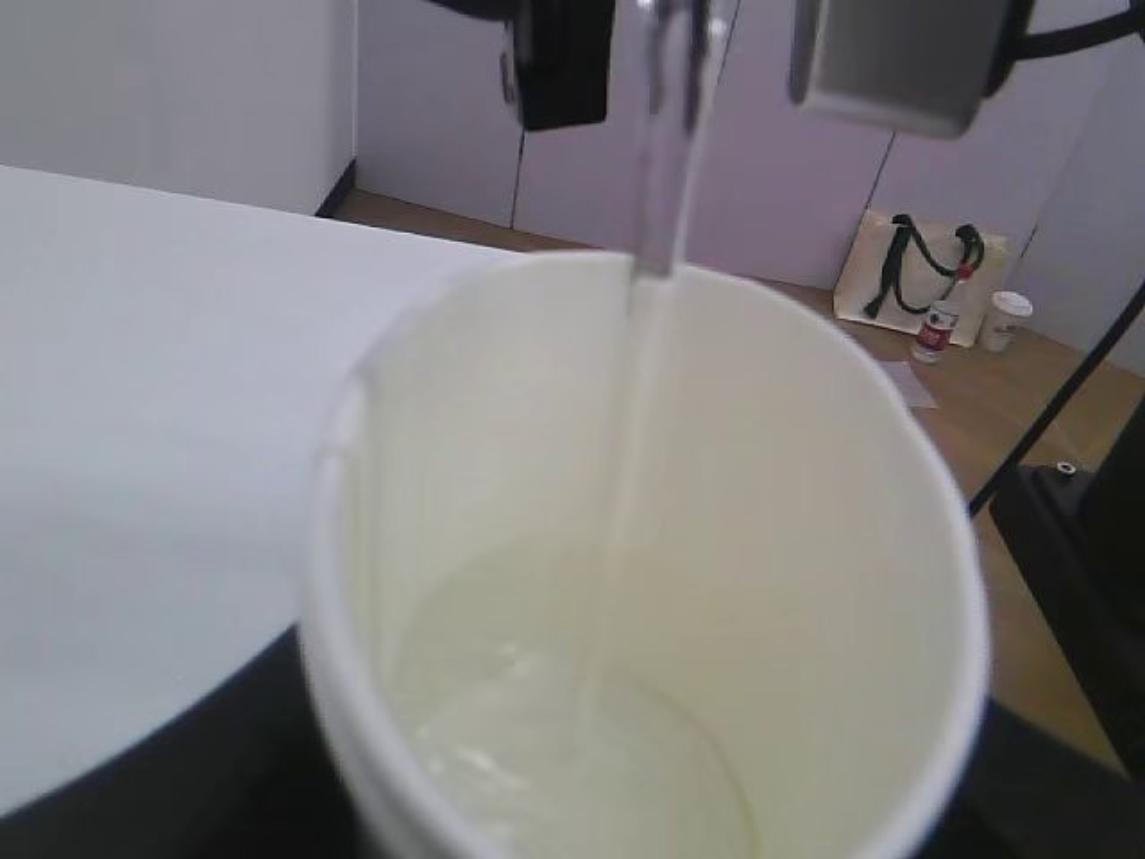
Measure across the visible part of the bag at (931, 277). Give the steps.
Actual size ≈ 33.4 cm
Edge pixels: (849, 259), (994, 291)
Size in the image = √((994 - 849)² + (291 - 259)²) = 148 px
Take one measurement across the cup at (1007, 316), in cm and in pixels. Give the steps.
Actual size ≈ 13.8 cm
Edge pixels: (996, 351), (1015, 293)
Size in the image = √((1015 - 996)² + (351 - 293)²) = 61 px
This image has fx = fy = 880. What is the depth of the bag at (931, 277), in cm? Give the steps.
Depth = focal length · actual size / size in the image = 880 · 33.4 / 148 = 198.6 cm
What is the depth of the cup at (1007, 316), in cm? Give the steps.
Depth = focal length · actual size / size in the image = 880 · 13.8 / 61 = 199.1 cm
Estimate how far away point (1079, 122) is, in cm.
188.3
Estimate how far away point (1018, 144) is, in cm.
192.5
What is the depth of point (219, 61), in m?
1.177
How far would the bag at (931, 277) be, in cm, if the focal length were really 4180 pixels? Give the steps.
Depth = focal length · actual size / size in the image = 4180 · 33.4 / 148 = 943.3 cm
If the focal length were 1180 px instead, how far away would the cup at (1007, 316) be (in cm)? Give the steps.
Depth = focal length · actual size / size in the image = 1180 · 13.8 / 61 = 267.0 cm
